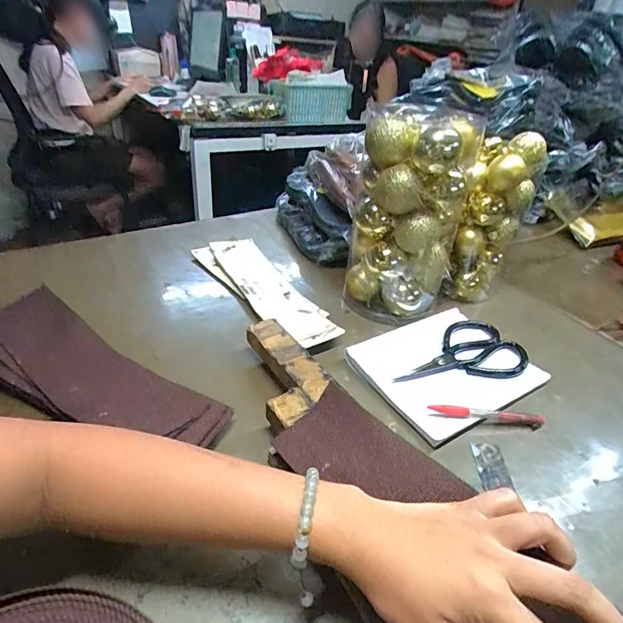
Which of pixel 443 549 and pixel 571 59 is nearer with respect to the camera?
pixel 443 549

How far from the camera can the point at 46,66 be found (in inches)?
79.86

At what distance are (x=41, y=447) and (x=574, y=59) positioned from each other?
1.046 m

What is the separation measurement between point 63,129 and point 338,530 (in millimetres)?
2607

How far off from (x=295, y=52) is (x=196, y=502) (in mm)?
1599

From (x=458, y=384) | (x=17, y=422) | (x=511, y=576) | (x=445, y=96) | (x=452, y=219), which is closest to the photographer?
(x=511, y=576)

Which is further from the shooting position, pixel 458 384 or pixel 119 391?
pixel 458 384

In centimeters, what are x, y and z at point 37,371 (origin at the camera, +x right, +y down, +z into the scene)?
(-28.4, 6.2, 43.9)

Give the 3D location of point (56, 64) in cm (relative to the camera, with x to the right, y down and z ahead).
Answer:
(-124.1, -119.8, 206.3)

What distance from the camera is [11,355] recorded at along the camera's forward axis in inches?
17.73

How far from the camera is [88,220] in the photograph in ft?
8.268

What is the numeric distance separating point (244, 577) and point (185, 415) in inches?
6.09

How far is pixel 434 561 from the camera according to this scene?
0.777 feet

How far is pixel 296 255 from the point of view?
0.728 metres

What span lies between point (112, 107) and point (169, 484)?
2.605 meters

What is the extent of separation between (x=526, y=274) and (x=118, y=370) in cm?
86.0

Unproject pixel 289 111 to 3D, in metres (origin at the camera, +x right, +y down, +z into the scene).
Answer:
(-0.078, -0.699, 1.482)

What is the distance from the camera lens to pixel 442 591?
0.225m

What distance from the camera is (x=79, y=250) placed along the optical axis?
712 mm

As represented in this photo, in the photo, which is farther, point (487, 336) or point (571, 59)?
point (571, 59)

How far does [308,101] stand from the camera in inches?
59.31

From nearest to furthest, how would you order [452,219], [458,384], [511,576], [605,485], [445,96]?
[511,576]
[605,485]
[458,384]
[452,219]
[445,96]

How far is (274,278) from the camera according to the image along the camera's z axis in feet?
2.144
